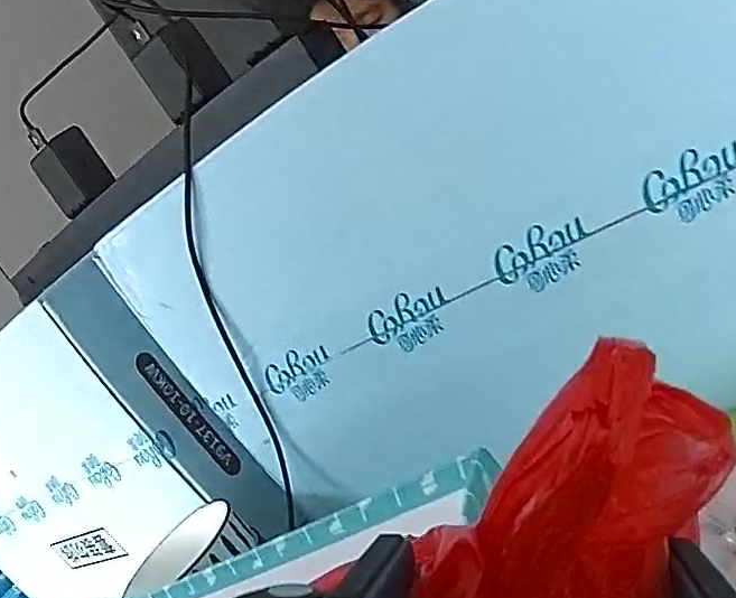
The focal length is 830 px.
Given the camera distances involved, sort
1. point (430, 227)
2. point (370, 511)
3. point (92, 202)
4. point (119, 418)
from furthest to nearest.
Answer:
1. point (92, 202)
2. point (119, 418)
3. point (430, 227)
4. point (370, 511)

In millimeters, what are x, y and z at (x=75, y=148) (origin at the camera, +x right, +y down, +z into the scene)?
(-250, -127, 668)

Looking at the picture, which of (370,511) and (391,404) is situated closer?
(370,511)

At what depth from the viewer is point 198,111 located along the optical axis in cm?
55.5

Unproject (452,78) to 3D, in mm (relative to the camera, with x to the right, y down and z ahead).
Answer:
(37, -104, 385)

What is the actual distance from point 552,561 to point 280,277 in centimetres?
36.3

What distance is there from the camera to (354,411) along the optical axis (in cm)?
50.3

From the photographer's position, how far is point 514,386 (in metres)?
0.453

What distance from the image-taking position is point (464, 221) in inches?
16.39

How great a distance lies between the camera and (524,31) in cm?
36.1

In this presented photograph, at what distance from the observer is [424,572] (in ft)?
0.444

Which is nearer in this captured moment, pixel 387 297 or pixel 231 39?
pixel 387 297

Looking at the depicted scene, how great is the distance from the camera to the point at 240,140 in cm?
44.1

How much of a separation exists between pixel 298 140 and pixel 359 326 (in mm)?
110

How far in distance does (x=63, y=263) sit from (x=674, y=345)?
0.511 meters

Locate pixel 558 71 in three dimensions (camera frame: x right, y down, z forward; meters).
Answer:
(0.084, -0.105, 0.364)

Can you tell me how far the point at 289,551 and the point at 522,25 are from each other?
0.266m

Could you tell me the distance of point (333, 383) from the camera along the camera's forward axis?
0.497m

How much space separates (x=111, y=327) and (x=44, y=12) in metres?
2.885

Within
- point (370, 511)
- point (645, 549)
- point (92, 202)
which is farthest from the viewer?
point (92, 202)

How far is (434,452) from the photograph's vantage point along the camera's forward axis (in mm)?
498

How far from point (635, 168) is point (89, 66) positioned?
3104 millimetres

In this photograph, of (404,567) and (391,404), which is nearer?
(404,567)
